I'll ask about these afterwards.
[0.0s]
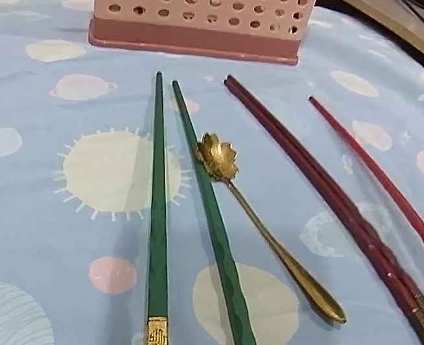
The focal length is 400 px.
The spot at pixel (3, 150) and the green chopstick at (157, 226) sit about 9.7 cm from each other.
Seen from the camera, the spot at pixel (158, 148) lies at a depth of 21.7 cm.
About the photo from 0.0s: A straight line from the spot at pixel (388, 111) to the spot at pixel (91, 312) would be 30.5 cm long.
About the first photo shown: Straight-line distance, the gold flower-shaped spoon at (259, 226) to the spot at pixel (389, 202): 10.2 cm.
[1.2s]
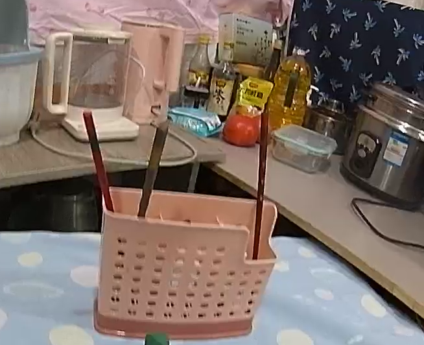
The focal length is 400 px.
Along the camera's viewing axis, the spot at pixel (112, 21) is 98.4 cm out.
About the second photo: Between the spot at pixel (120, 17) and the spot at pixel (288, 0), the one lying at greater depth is the spot at pixel (288, 0).
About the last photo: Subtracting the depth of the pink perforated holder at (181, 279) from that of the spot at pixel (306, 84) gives 70.5 cm.
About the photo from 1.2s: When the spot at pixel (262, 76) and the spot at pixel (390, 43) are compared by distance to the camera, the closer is the spot at pixel (390, 43).
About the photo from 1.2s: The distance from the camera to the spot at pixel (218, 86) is 118.2 cm.
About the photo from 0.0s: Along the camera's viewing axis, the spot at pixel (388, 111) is 33.5 cm out.
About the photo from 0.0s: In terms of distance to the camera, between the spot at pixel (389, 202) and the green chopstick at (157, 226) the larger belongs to the spot at pixel (389, 202).
